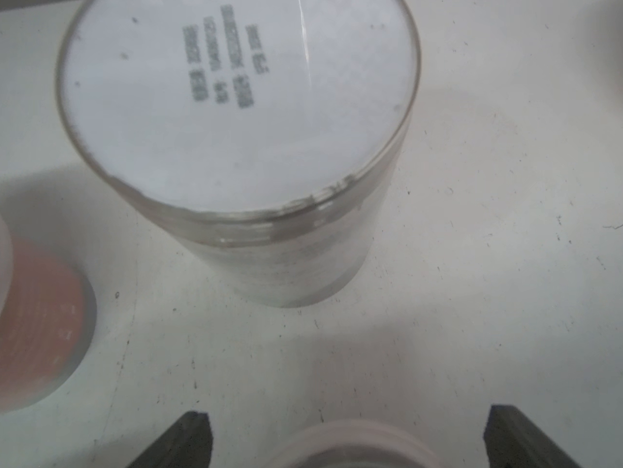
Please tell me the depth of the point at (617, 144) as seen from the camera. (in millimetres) 182 mm
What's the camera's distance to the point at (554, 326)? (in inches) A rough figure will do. 6 in
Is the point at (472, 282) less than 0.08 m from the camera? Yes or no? no
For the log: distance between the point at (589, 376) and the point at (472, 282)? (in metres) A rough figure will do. 0.06 m
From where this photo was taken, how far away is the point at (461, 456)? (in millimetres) 133 mm
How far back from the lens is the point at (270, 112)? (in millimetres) 73 mm
